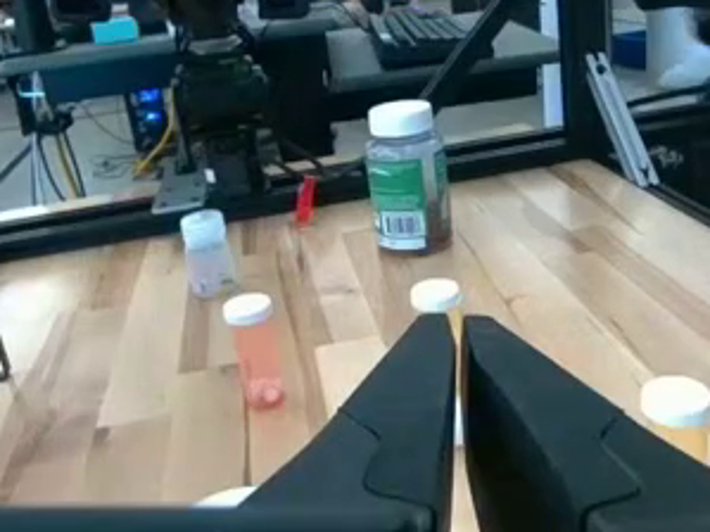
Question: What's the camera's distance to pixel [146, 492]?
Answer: 40.6 centimetres

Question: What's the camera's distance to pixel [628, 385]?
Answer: 42.6 centimetres

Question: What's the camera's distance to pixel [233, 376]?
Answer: 49.4 centimetres

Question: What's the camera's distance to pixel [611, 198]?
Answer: 65.5 centimetres

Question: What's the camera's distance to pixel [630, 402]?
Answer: 41.4 centimetres

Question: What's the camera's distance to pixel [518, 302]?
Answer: 52.0 centimetres

